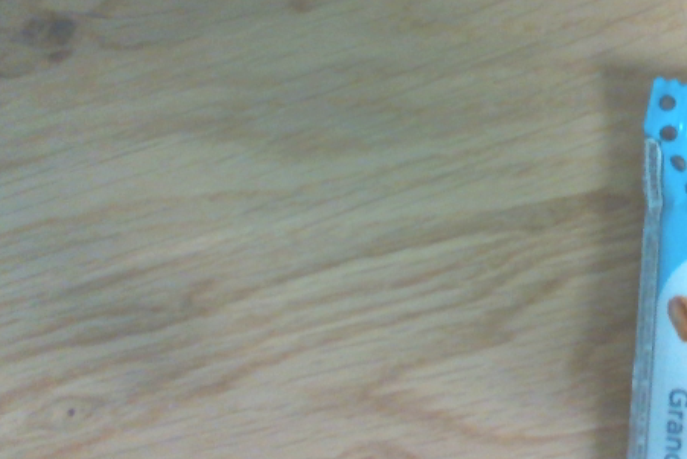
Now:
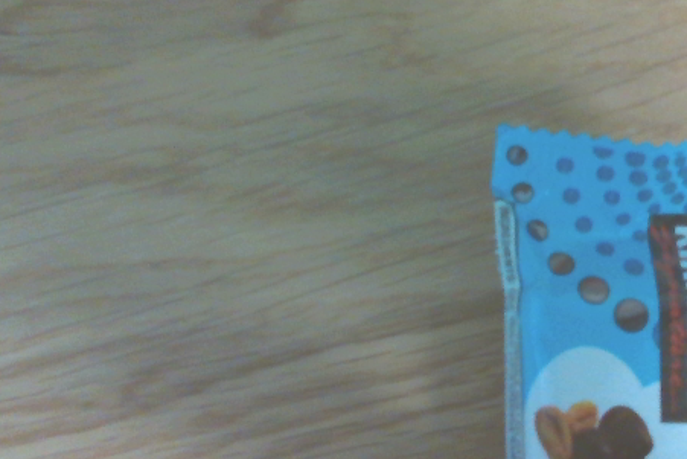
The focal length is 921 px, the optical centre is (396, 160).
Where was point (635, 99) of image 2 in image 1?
[597, 50]
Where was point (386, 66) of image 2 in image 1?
[392, 32]
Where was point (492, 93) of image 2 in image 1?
[479, 50]
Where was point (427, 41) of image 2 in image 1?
[425, 11]
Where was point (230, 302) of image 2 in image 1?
[276, 223]
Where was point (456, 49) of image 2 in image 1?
[448, 16]
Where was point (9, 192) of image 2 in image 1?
[105, 142]
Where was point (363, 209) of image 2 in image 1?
[377, 147]
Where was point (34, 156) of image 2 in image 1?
[122, 113]
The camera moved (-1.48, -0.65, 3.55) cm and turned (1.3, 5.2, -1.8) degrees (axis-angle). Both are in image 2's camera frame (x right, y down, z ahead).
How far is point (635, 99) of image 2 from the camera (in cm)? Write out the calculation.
Match in image 1: (597, 50)
Lens distortion: small
Corrected for the turn = (597, 50) rotated by (-1.3, -5.2, 1.8) degrees = (513, 78)
Parallax in x = 513 - 635 = -122 px
Pixels from centre = 513 - 396 = 117 px
Depth = (focal length · move right - pixels from centre · move ahead) / parallax = (921 · (-1.48) - 117 · 3.55) / (-122) = (-1363.08 - 415.35) / (-122) = -1778.43 / (-122) = 14.6 cm
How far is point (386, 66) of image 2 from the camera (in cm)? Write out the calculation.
Match in image 1: (392, 32)
Lens distortion: small
Corrected for the turn = (392, 32) rotated by (-1.3, -5.2, 1.8) degrees = (312, 51)
Parallax in x = 312 - 386 = -74 px
Pixels from centre = 312 - 396 = -84 px
Depth = (focal length · move right - pixels from centre · move ahead) / parallax = (921 · (-1.48) - (-84) · 3.55) / (-74) = (-1363.08 - (-298.2)) / (-74) = -1064.88 / (-74) = 14.4 cm
